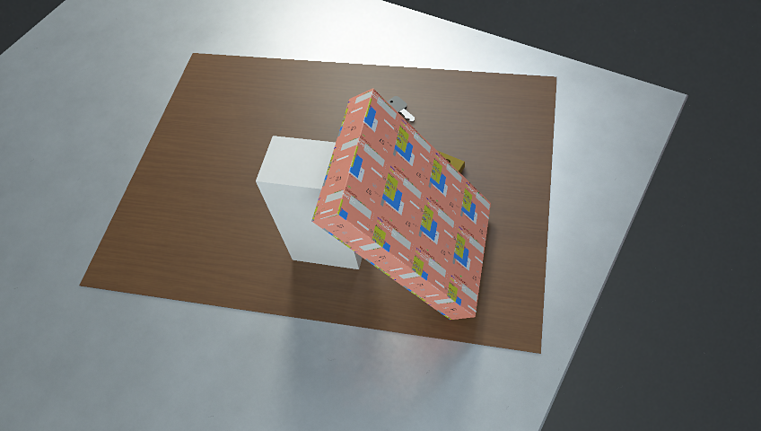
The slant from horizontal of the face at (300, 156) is 0 degrees.
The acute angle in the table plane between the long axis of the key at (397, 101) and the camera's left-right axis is 51 degrees.
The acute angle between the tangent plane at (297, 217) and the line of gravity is 0 degrees.
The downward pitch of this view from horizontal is 57 degrees.
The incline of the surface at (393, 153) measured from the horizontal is 55 degrees.
